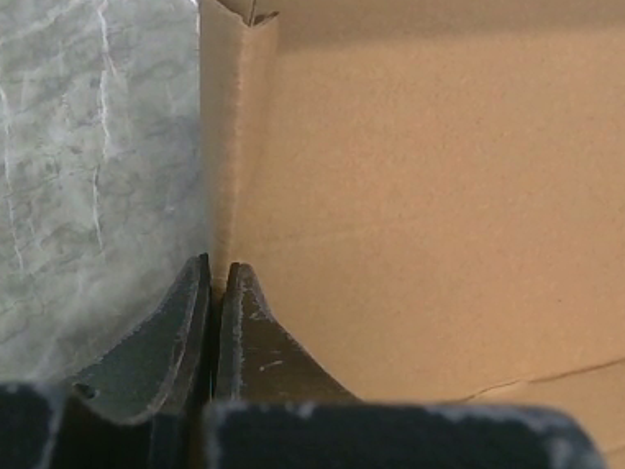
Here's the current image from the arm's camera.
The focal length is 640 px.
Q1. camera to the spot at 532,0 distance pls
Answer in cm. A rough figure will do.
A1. 16

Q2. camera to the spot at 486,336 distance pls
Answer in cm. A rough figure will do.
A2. 21

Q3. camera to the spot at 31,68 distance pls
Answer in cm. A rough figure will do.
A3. 17

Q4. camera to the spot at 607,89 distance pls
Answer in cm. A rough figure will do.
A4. 19

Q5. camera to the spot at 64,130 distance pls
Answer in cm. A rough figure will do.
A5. 18

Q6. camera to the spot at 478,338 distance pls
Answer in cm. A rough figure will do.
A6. 21

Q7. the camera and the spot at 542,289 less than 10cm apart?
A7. No

